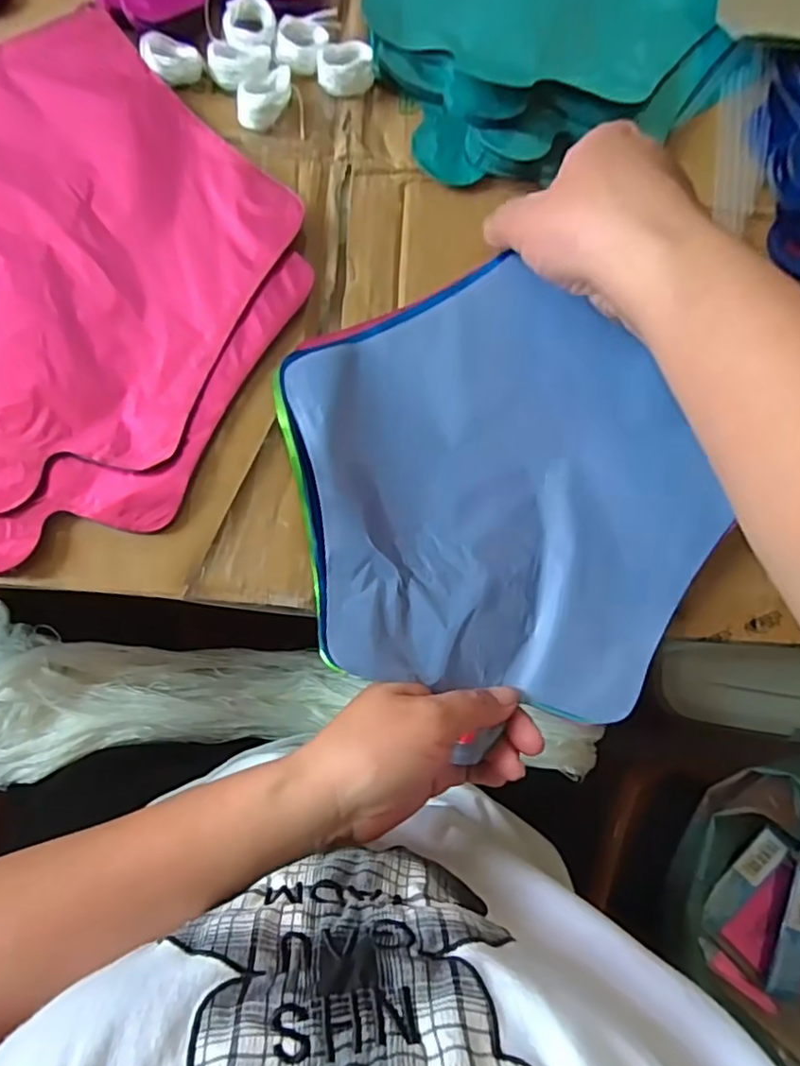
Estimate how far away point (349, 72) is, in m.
0.34
